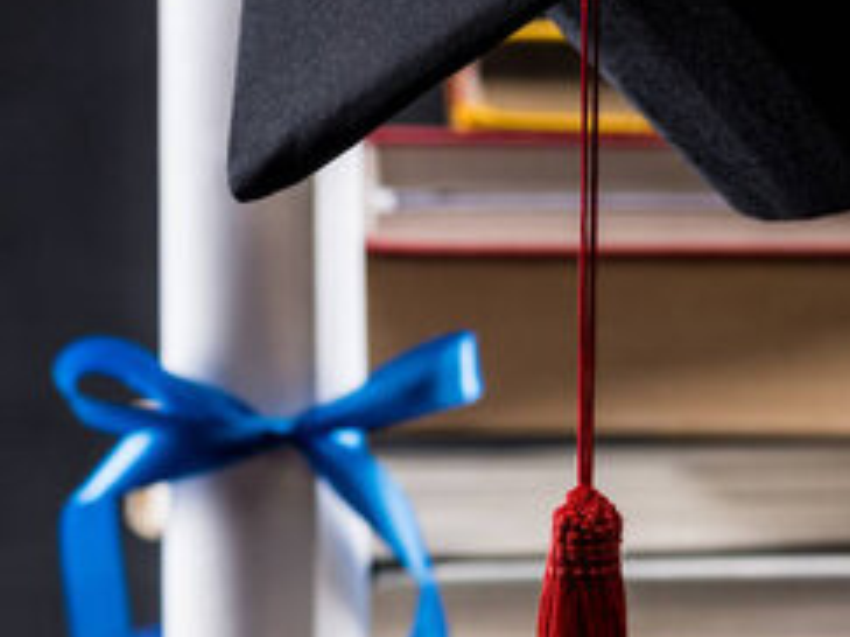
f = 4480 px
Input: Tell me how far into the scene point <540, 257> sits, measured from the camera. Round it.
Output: 30 inches, roughly.
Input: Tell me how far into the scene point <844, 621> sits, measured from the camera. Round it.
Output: 29 inches, roughly.
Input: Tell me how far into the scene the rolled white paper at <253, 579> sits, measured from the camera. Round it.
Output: 27 inches, roughly.
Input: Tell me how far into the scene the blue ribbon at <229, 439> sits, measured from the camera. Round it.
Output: 27 inches, roughly.
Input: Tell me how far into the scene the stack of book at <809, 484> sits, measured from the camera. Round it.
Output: 30 inches, roughly.
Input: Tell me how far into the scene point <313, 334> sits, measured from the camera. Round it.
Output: 28 inches, roughly.
